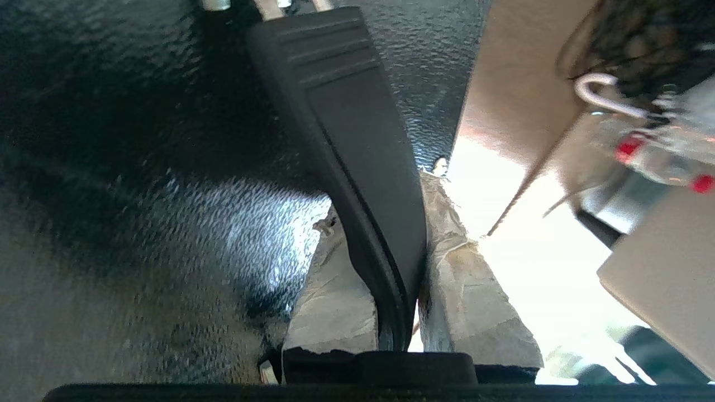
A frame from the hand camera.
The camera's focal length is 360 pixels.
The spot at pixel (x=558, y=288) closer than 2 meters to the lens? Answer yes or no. yes
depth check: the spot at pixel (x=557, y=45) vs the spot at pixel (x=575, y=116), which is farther the spot at pixel (x=575, y=116)
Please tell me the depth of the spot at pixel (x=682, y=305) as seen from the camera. approximately 0.671 meters
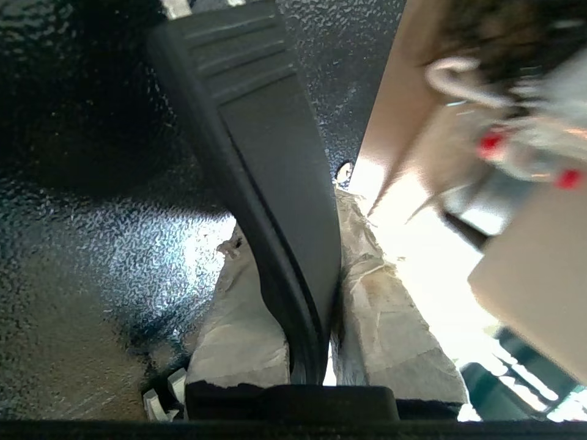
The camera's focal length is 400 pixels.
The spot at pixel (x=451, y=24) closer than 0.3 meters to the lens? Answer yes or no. no
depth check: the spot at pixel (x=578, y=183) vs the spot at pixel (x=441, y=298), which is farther the spot at pixel (x=441, y=298)
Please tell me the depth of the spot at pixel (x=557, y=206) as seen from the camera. approximately 0.705 meters
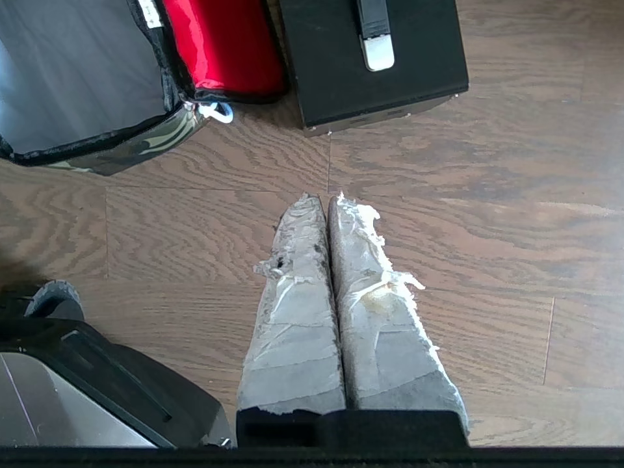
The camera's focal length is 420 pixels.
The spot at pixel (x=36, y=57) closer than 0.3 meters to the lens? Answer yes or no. no
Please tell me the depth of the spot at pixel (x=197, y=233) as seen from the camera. approximately 0.549 meters
